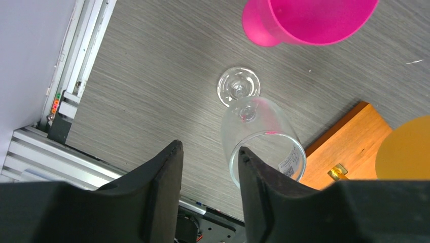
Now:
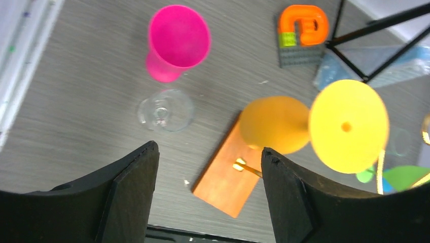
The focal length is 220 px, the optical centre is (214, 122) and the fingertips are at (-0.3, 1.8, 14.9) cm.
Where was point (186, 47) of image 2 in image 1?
[314, 0]
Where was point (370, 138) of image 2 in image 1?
out of view
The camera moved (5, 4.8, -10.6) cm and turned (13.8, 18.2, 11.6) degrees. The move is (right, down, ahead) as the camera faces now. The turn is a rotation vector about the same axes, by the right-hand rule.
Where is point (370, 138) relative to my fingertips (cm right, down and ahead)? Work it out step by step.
In image 1: out of view, so can't triangulate
Depth by eye ≈ 17.8 cm
Right of the camera ≈ 12.8 cm
Down from the camera ≈ 1.3 cm
Offset = (right, down, depth) - fingertips = (12.8, 1.3, 17.8) - (-0.3, 1.8, 14.9) = (13.1, -0.5, 2.9) cm
Would the fingertips close on that exact spot? no
